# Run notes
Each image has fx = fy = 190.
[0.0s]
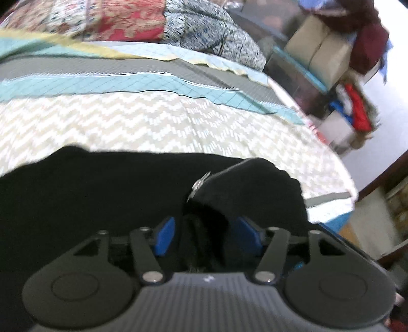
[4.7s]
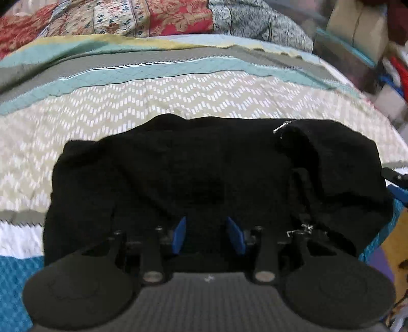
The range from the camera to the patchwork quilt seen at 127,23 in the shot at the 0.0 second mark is forty centimetres.
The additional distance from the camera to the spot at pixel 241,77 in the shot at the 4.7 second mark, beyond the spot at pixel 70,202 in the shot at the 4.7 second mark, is twenty centimetres.
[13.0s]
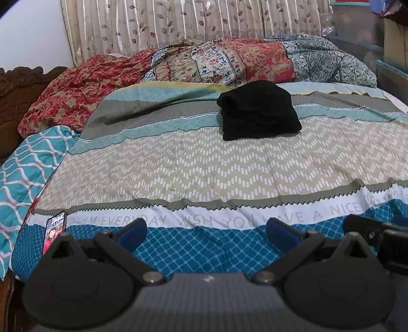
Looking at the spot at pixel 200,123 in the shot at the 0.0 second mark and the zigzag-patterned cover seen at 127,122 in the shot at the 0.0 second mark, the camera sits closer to the zigzag-patterned cover seen at 127,122 in the shot at the 0.0 second mark.
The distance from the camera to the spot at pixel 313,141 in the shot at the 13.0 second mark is forty centimetres.
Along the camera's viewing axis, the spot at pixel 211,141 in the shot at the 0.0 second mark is thirty centimetres out.
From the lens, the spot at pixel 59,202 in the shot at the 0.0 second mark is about fourteen centimetres away.
